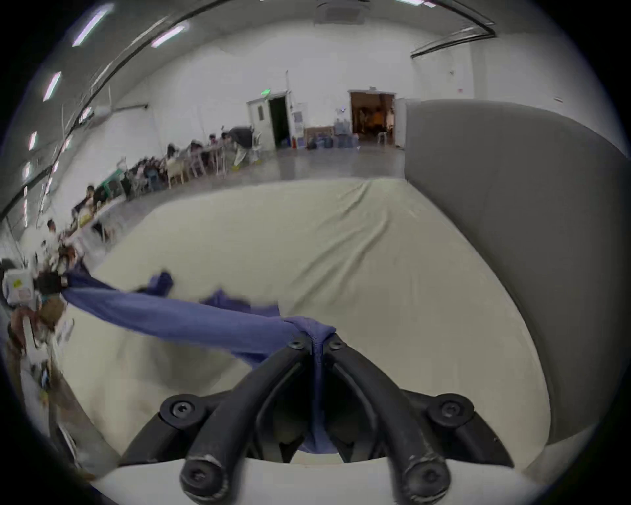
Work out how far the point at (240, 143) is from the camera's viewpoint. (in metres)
3.91 m.
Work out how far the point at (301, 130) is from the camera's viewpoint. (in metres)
5.43 m.
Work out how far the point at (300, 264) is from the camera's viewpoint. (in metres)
0.52 m.
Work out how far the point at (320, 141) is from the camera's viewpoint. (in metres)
5.28 m.
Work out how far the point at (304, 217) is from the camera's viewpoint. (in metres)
0.74 m.
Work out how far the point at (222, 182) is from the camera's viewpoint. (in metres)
3.45 m.
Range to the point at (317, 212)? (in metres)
0.77 m.
